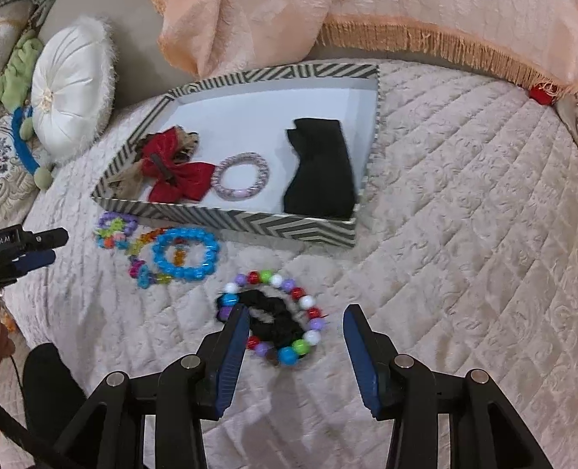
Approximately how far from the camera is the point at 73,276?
10.02 inches

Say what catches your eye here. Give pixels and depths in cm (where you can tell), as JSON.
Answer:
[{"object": "mixed-colour bead bracelet", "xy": [274, 318]}, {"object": "quilted bed", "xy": [460, 242], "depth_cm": 16.6}]

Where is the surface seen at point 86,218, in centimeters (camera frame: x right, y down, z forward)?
(-30.9, -2.8, 31.2)

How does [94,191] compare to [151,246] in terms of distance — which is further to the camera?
[94,191]

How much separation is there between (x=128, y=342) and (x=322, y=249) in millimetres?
189

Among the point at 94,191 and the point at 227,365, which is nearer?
the point at 227,365

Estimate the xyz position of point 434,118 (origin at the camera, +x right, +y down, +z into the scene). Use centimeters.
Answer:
(15.7, -12.9, 23.4)

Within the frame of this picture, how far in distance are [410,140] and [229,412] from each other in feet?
0.914

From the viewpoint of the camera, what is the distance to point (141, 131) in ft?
1.070

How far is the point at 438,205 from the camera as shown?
18.5 centimetres

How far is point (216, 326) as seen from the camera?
17.9cm

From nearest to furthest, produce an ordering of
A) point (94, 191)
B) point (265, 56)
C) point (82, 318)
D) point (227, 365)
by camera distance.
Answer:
point (227, 365)
point (82, 318)
point (94, 191)
point (265, 56)

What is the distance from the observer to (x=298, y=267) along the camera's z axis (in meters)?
0.190

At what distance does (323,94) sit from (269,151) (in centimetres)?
11.5

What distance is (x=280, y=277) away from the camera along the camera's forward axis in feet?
0.593

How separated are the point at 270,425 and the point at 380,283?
121 mm

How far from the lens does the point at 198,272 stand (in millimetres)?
199

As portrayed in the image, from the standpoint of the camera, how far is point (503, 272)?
0.472 ft
